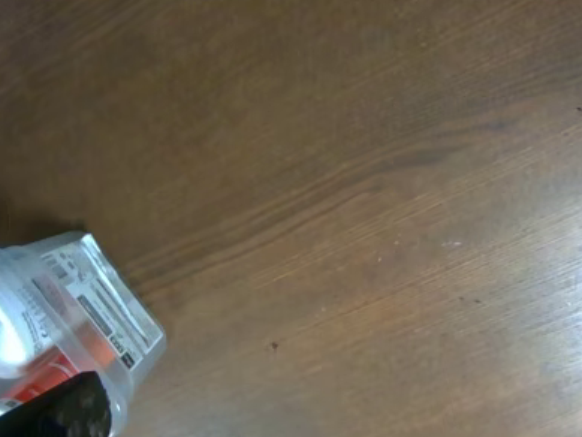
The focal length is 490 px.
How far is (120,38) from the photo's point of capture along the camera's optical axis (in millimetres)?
340

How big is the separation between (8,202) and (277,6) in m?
0.243

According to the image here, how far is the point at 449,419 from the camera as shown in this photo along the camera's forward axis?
0.361 metres

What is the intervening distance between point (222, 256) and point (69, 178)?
0.123m

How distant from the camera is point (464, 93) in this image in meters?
0.310

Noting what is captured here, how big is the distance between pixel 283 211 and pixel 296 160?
0.037 meters

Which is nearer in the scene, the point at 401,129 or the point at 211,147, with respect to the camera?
the point at 401,129

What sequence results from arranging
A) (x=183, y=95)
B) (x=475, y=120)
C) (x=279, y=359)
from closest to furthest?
(x=475, y=120) → (x=183, y=95) → (x=279, y=359)

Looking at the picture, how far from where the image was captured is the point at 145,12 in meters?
0.334

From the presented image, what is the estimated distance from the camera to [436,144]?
320 mm

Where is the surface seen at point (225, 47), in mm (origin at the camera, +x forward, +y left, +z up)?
(330, 43, 114)

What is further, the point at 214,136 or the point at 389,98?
the point at 214,136

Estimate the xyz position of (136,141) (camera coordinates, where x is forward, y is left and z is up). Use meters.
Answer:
(0.353, 0.107, 0.054)

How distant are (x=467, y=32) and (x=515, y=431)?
0.967 feet

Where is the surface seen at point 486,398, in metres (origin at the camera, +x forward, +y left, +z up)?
(0.353, -0.149, -0.137)

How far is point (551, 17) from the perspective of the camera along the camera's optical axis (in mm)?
292

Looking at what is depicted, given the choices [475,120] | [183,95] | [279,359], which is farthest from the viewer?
[279,359]

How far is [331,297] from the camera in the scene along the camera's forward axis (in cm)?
35.5

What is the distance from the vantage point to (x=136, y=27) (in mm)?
337

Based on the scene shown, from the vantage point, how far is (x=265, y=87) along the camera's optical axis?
0.331 meters

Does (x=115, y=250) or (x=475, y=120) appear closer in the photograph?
(x=475, y=120)

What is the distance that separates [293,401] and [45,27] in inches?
12.67

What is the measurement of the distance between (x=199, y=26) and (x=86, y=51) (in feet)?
0.268
